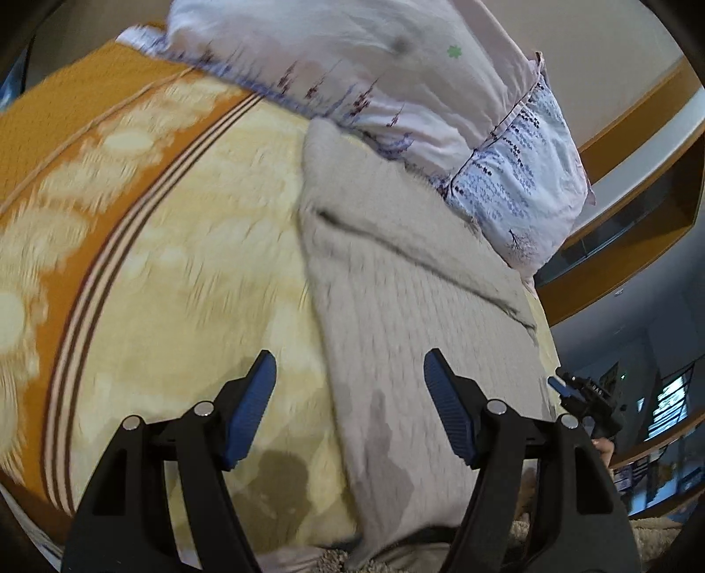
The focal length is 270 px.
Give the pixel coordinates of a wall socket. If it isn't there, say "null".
null

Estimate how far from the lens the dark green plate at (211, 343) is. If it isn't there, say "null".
null

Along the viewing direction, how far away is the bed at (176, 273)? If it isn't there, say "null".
The camera is 4.5 inches from the bed at (176, 273).

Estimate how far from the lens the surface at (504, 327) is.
About 13.6 inches.

